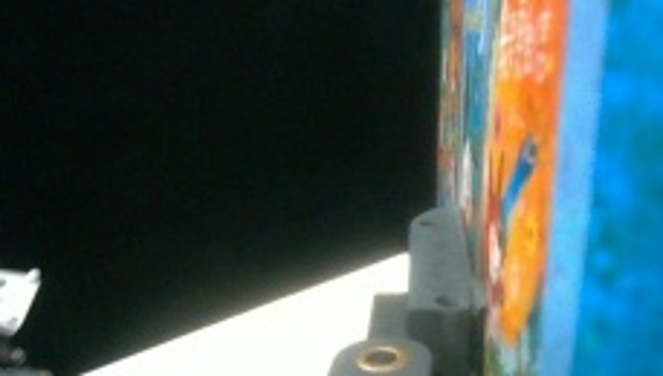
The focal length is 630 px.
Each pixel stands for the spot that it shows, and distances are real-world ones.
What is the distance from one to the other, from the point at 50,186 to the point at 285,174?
467mm

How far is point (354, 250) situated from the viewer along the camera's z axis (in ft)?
5.255

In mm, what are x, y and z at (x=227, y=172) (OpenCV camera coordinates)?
(-212, -32, 1375)

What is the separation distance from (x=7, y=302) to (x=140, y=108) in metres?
0.965

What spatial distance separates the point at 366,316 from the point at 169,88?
86.6 centimetres

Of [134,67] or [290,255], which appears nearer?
[134,67]

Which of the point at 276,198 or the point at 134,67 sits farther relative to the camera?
the point at 276,198

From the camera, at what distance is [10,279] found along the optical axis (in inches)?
13.71

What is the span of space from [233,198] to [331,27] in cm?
44.0

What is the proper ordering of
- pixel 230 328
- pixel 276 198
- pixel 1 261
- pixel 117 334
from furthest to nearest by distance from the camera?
pixel 276 198, pixel 117 334, pixel 1 261, pixel 230 328

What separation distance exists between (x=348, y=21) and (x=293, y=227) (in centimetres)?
48.9

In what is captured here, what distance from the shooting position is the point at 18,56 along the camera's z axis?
113.9cm

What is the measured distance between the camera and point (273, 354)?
0.505m

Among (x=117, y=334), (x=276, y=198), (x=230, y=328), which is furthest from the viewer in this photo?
(x=276, y=198)

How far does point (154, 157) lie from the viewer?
128.9 centimetres

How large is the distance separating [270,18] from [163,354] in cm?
97.1

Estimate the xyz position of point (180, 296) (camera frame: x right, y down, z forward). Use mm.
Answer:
(-307, 228, 1365)

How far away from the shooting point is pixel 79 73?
1.191 meters

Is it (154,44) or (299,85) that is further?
(299,85)

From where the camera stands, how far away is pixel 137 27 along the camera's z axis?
1.230 m

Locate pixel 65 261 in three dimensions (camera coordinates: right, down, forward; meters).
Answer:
(-0.479, 0.137, 1.231)

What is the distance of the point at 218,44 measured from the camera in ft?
4.320

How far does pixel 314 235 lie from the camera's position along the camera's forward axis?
1526mm
